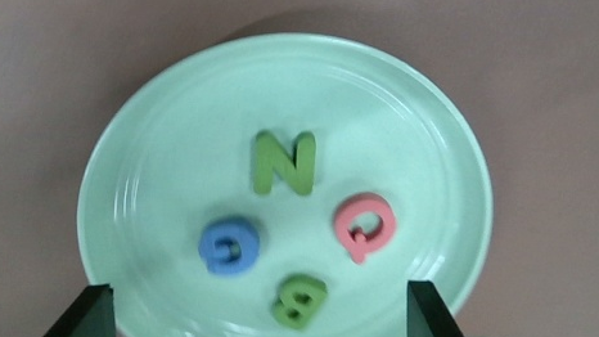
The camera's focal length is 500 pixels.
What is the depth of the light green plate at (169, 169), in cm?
23.5
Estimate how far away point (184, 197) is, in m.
0.253
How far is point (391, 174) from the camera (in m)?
0.255
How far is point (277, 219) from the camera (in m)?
0.261
